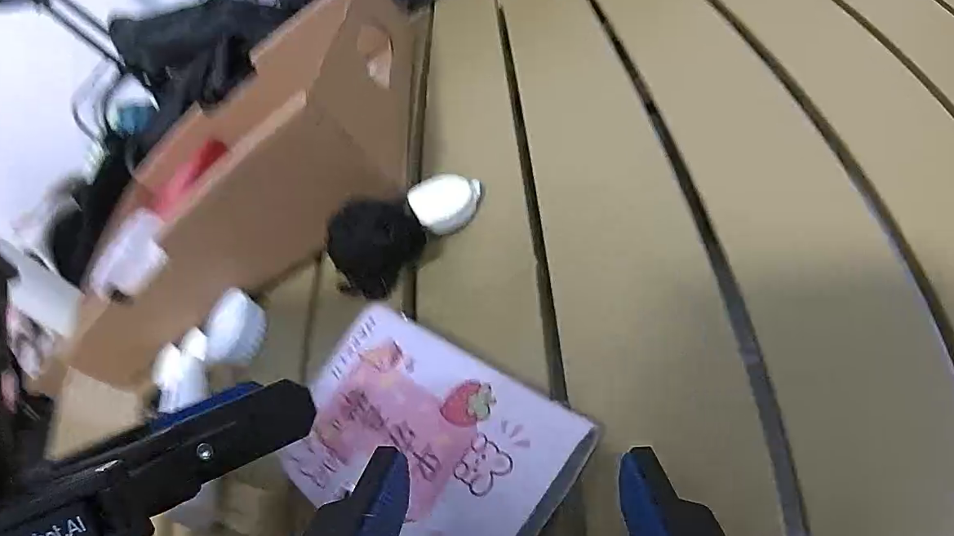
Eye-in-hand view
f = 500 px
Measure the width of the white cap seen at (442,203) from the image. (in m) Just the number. 0.031
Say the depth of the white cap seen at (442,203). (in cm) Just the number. 20.5
